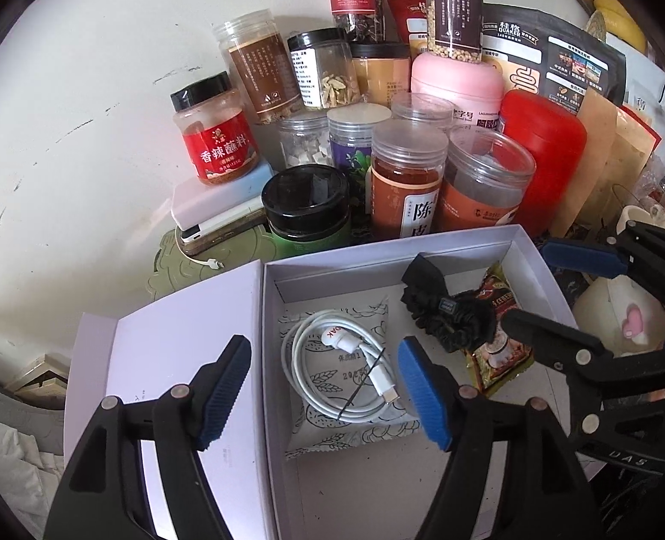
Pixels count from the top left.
The red-label spice jar located at (218, 132) nearer to the lens than the black scrunchie located at (449, 316)?
Answer: no
The gold cereal sachet located at (500, 354) nearer to the lens than the point at (222, 52)?
Answer: yes
The box lid located at (171, 359) nearer to the lens than the white patterned packet located at (329, 436)?
Answer: no
The point at (147, 405) nearer to the lens than the black-lidded green jar located at (308, 213)?
Answer: yes
The open white box located at (432, 243) nearer to the lens than the point at (505, 407)?
Answer: no
The point at (131, 235) nearer to the lens than the point at (504, 194)?
Answer: no
what is distance of the orange jar located at (406, 179) to the camera
Report lengths in cm. Digits only.
Answer: 17.8
